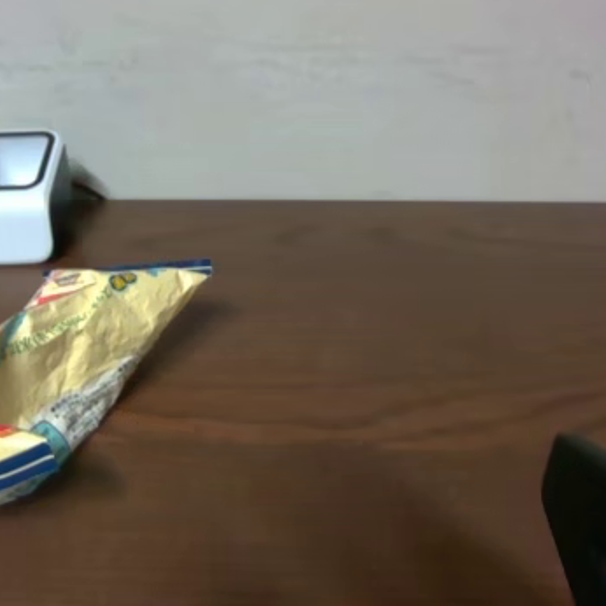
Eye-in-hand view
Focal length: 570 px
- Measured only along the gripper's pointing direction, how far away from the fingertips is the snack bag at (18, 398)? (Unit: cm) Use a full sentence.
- Moving straight along its axis, the tool tip reaches the level of the snack bag after 19.1 cm.
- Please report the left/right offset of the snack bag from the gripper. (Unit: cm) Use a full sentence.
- Relative to the jaws, the side-to-side position of the snack bag is 12.8 cm to the left.
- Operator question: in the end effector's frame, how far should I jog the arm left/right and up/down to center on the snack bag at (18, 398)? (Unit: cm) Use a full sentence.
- Move the gripper 12.8 cm to the left and 11.7 cm down.
